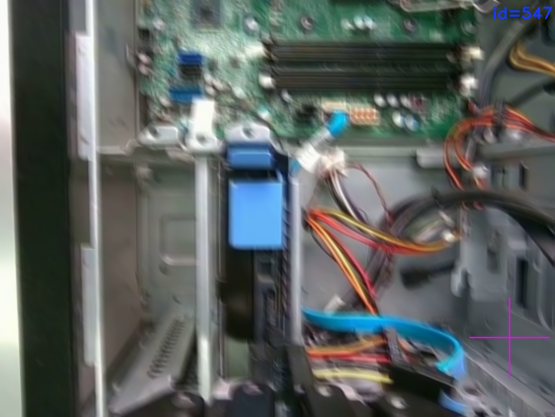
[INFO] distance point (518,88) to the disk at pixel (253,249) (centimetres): 27.2
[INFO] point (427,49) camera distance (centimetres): 29.9
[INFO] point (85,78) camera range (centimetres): 14.4
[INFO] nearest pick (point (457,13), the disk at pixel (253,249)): disk at pixel (253,249)
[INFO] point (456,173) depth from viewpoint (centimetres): 30.8
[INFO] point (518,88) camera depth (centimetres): 32.3
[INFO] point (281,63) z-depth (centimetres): 29.2
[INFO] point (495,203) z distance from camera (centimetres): 24.9
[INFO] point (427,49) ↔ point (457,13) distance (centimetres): 3.4
